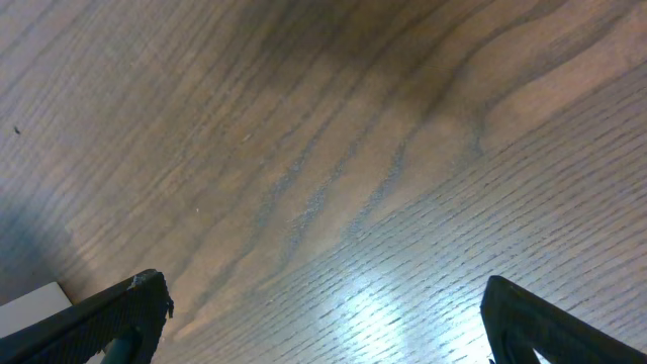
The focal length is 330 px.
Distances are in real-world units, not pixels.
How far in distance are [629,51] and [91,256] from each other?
1.031ft

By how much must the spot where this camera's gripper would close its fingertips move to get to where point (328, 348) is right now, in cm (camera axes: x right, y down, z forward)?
(0.5, 6.3, 9.6)

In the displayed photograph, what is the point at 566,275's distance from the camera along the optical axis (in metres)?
0.152

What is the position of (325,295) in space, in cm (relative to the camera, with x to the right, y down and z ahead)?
(0.3, 6.5, 18.5)

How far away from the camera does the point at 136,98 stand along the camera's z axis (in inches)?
7.53

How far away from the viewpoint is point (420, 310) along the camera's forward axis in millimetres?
173

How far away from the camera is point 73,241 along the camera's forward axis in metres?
0.225

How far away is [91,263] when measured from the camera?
22.5cm

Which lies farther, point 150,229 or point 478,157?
point 150,229

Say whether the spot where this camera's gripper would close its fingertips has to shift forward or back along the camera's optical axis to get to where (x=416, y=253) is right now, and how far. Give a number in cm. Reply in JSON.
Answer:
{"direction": "forward", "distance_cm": 7.3}

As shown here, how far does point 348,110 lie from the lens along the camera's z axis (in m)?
0.163

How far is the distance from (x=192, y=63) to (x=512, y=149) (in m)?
0.167

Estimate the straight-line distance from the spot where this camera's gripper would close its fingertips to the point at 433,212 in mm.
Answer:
89

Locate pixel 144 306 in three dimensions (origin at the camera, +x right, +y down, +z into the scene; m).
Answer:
(-0.048, 0.034, 0.088)

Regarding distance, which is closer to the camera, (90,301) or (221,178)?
(90,301)

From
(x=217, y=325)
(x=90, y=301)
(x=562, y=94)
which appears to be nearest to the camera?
(x=90, y=301)

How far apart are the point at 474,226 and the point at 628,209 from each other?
62 millimetres

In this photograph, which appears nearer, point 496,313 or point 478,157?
point 496,313

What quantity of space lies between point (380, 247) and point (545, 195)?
0.080m

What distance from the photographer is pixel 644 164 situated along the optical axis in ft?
0.448

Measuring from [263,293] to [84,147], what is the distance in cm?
14.7

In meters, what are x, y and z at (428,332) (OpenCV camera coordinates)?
(0.057, 0.081, 0.174)

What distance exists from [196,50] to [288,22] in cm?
5.4

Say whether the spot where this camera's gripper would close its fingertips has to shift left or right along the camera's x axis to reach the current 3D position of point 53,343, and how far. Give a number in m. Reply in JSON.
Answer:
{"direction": "left", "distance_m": 0.052}

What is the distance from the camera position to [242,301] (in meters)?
0.200

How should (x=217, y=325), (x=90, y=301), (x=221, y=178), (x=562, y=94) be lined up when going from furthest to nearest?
(x=217, y=325) → (x=221, y=178) → (x=562, y=94) → (x=90, y=301)

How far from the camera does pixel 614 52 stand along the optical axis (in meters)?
0.132
